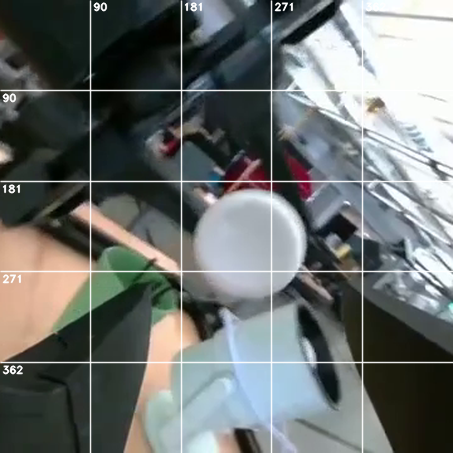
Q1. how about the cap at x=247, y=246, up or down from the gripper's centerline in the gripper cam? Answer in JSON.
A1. {"result": "up"}

